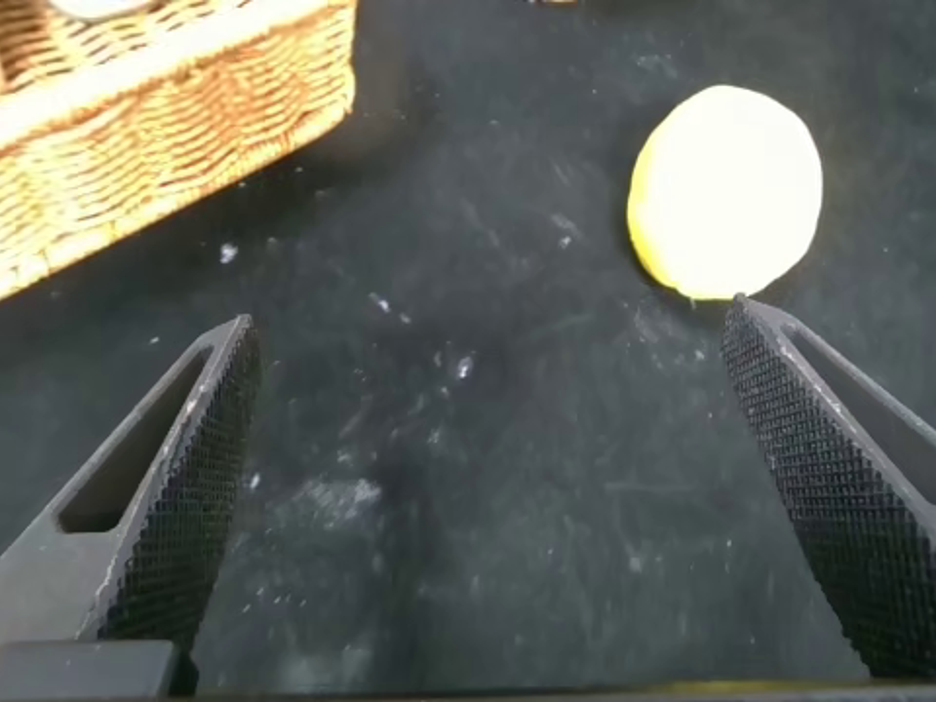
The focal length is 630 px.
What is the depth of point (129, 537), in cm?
7.4
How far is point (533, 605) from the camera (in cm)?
19.5
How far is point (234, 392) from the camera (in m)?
0.11
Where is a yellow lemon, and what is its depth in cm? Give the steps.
Pixel: (722, 207)
Edge pixels: (678, 292), (773, 101)
Size in the image = sqrt((773 - 678)^2 + (292 - 101)^2) = 213 px
Real size: about 7.5 cm
Distance from the camera = focal length * real size / size in the image = 630 * 7.5 / 213 = 22.2 cm
